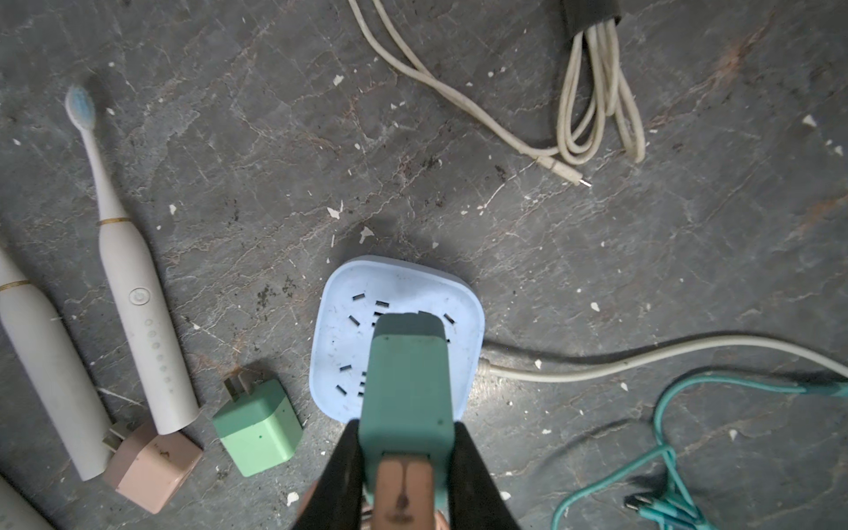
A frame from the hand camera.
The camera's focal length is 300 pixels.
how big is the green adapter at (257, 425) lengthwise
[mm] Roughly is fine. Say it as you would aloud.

Sixty-four millimetres.

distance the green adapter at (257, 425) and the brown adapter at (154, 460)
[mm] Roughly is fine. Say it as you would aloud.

Eighty-one millimetres.

